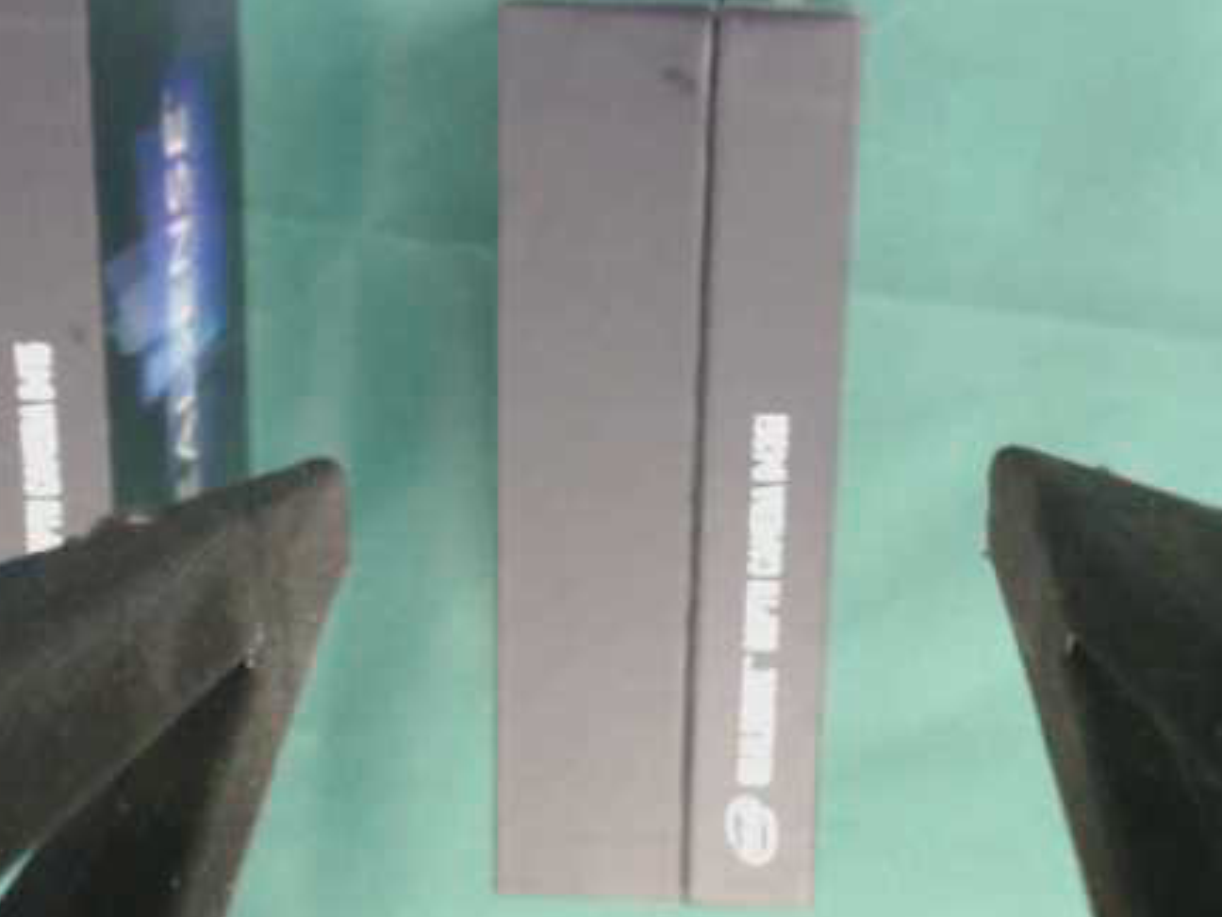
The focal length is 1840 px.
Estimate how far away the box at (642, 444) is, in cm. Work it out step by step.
Physical size ≈ 5.1 cm
Opposite edges: (499, 442), (836, 447)
Size in pixels = √((836 − 499)² + (447 − 442)²) = 337 px
Depth = focal length × physical size / size in pixels = 1840 × 5.1 / 337 = 27.8 cm
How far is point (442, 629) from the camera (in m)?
0.387
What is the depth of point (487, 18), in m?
0.351
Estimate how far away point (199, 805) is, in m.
0.131
